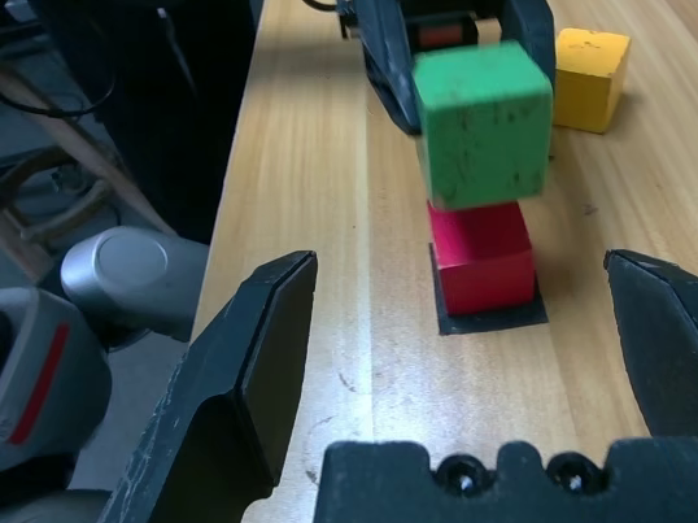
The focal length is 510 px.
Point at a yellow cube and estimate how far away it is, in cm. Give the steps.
Location: (592, 60)
Opposite edges: (580, 130), (595, 31)
Apparent size = √((595 - 580)² + (130 - 31)²) = 100 px
Physical size ≈ 5.4 cm
Distance from the camera = focal length × physical size / apparent size = 510 × 5.4 / 100 = 27.5 cm
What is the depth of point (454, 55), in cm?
17.7
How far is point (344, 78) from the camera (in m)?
0.364
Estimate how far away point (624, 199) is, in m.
0.259
